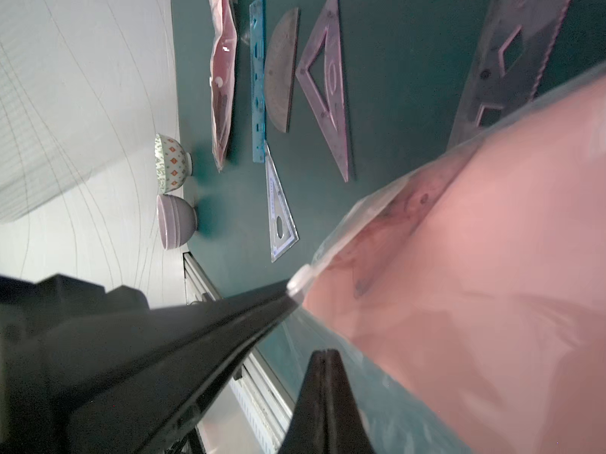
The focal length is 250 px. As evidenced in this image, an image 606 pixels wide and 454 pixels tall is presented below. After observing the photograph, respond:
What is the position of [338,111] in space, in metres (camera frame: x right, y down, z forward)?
(0.029, -0.086, 0.201)

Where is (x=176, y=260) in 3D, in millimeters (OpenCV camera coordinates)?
(-350, 88, 736)

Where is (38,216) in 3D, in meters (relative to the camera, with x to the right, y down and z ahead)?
(-0.541, -0.020, 0.556)

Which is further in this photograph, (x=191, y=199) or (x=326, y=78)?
(x=191, y=199)

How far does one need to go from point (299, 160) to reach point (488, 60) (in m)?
0.160

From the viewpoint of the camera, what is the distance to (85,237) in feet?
2.002

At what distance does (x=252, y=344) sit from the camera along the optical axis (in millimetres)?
99

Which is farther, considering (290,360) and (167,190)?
(167,190)

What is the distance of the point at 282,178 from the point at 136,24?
0.560 metres

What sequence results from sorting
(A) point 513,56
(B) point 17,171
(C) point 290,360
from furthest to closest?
(B) point 17,171, (C) point 290,360, (A) point 513,56

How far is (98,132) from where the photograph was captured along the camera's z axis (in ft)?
1.877

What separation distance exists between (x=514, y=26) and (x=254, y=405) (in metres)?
0.480

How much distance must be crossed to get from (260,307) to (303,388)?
0.102 ft

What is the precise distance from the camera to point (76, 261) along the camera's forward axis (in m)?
0.612

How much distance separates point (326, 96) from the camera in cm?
21.0

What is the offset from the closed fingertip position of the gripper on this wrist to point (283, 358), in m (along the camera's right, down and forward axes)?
(-0.029, 0.101, 0.221)

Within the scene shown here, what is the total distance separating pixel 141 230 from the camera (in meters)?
0.668

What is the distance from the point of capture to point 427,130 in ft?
0.474

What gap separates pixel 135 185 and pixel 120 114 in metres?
0.148

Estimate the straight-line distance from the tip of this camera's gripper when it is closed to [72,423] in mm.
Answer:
70

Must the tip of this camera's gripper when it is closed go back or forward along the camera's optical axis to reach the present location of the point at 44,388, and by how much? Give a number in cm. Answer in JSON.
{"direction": "back", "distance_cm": 2.5}

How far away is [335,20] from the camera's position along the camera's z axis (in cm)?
19.3

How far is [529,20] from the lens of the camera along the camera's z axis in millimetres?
104

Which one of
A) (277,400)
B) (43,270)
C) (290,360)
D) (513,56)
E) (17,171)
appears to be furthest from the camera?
(43,270)

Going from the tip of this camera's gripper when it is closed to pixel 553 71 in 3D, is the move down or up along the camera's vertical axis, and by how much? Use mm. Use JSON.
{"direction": "up", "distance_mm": 110}

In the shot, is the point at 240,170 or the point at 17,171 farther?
the point at 17,171

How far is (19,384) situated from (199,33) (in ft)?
1.719
